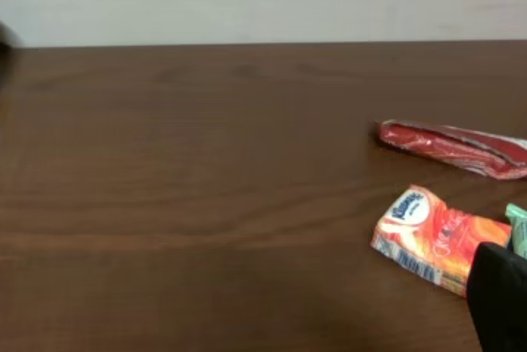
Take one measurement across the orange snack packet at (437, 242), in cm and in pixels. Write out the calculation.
Physical size ≈ 5.0 cm
Edge pixels: (422, 276), (452, 209)
Apparent size = √((452 - 422)² + (276 - 209)²) = 73 px
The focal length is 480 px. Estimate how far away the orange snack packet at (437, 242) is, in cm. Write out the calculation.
Distance from the camera = focal length · physical size / apparent size = 480 · 5.0 / 73 = 32.9 cm
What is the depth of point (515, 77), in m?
0.56
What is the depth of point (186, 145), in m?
0.43
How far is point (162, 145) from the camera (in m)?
0.43
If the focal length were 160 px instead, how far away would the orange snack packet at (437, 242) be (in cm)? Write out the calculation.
Distance from the camera = focal length · physical size / apparent size = 160 · 5.0 / 73 = 11.0 cm
